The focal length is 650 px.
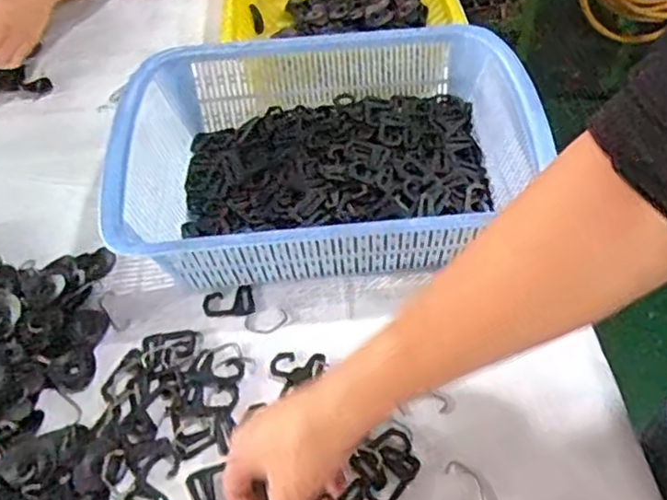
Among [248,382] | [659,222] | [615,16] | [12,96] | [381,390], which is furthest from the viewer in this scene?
[615,16]

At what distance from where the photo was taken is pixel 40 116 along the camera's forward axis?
0.73 m

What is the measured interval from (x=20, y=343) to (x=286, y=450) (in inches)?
11.17

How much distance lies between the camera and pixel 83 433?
19.53 inches

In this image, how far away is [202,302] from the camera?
0.56 m

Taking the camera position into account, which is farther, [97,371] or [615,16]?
[615,16]

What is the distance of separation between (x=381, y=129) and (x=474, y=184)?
0.11m

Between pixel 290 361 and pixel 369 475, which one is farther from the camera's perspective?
pixel 290 361

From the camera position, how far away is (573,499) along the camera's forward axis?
1.454ft

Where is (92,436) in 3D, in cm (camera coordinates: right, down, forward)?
(-17.5, 13.5, 49.4)

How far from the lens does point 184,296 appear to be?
56.5 cm

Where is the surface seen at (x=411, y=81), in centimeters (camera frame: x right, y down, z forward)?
(8.1, -17.4, 65.7)

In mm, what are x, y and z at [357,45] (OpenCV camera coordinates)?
(24, -205, 636)

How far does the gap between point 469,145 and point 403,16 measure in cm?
25.3

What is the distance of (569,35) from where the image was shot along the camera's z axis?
1.48 meters

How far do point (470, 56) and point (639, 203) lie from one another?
369 mm

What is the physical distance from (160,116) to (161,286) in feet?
0.61

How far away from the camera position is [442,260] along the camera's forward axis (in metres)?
0.54

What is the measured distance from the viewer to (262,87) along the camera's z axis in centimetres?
65.8

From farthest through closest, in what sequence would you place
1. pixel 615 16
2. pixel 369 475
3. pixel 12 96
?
pixel 615 16 → pixel 12 96 → pixel 369 475

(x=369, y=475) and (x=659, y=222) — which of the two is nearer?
(x=659, y=222)

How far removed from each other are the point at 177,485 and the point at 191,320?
0.436 ft

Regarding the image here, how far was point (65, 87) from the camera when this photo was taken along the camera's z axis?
76.3 cm
